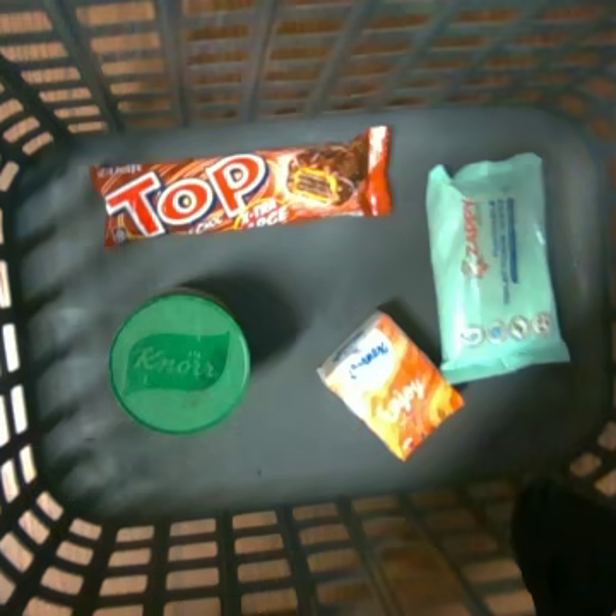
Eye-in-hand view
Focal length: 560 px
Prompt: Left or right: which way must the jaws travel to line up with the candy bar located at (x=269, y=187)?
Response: Right.

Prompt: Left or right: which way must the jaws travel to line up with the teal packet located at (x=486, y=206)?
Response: Right.

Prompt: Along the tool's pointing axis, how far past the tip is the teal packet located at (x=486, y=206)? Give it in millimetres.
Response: About 242 mm.

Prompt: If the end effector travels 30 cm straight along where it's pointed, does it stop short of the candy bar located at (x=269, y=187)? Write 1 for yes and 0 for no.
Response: 0

